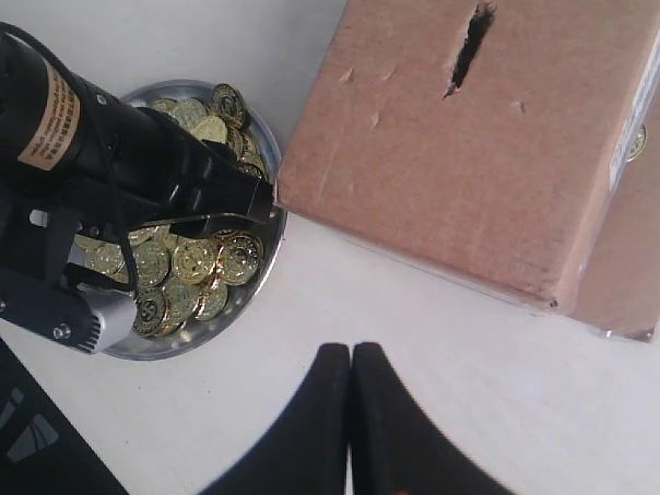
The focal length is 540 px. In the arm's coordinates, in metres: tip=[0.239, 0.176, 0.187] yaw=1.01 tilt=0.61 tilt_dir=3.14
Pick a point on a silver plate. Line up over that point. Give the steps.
Silver plate: pixel (134, 348)
Spot straight below the gripper: (467, 342)
Offset right in the image: about -0.231 m
Offset up in the image: about -0.010 m
Image right, in the arm's axes = (cos(yaw), sin(yaw)) = (cos(1.01), sin(1.01)) = (0.532, 0.847)
Image up, in the arm's axes = (-sin(yaw), cos(yaw)) = (-0.847, 0.532)
Move = offset right * image right + offset up * image up = -0.231 * (0.532, 0.847) + (-0.010) * (-0.847, 0.532) = (-0.114, -0.201) m
Goal = tip + move = (0.239, 0.176) + (-0.114, -0.201) = (0.125, -0.025) m
Length of the move = sqrt((-0.114)^2 + (-0.201)^2) = 0.231 m
Lined up before moving (within 0.02 m)? 0.231 >= 0.02, so no
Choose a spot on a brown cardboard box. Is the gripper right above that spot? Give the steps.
Brown cardboard box: pixel (482, 180)
Spot straight below the gripper: (467, 342)
Offset right in the image: about 0.019 m
Offset up in the image: about 0.071 m
Image right, in the arm's axes = (cos(yaw), sin(yaw)) = (cos(1.01), sin(1.01)) = (0.532, 0.847)
Image up, in the arm's axes = (-sin(yaw), cos(yaw)) = (-0.847, 0.532)
Move = offset right * image right + offset up * image up = 0.019 * (0.532, 0.847) + 0.071 * (-0.847, 0.532) = (-0.050, 0.054) m
Goal = tip + move = (0.239, 0.176) + (-0.050, 0.054) = (0.189, 0.230) m
Length of the move = sqrt((-0.050)^2 + 0.054^2) = 0.074 m
Lined up (within 0.02 m)? 0.074 >= 0.02, so no
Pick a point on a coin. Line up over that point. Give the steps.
Coin: pixel (195, 255)
Spot straight below the gripper: (467, 342)
Offset right in the image: about -0.186 m
Offset up in the image: about 0.054 m
Image right, in the arm's axes = (cos(yaw), sin(yaw)) = (cos(1.01), sin(1.01)) = (0.532, 0.847)
Image up, in the arm's axes = (-sin(yaw), cos(yaw)) = (-0.847, 0.532)
Move = offset right * image right + offset up * image up = -0.186 * (0.532, 0.847) + 0.054 * (-0.847, 0.532) = (-0.145, -0.129) m
Goal = tip + move = (0.239, 0.176) + (-0.145, -0.129) = (0.094, 0.047) m
Length of the move = sqrt((-0.145)^2 + (-0.129)^2) = 0.194 m
Lined up before moving (within 0.02 m)? 0.194 >= 0.02, so no
